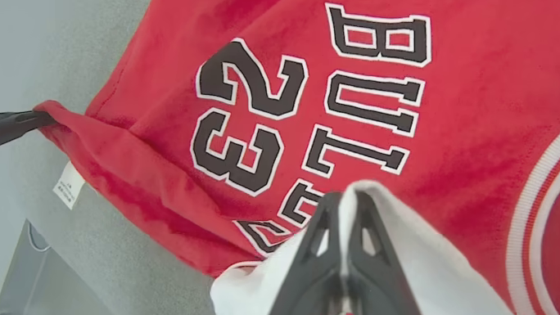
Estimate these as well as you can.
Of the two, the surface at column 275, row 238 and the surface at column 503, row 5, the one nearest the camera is the surface at column 503, row 5.
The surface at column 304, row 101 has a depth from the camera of 9.2 inches.
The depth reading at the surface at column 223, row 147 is 10.7 inches.
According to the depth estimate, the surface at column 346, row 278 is 3.1 inches from the camera.
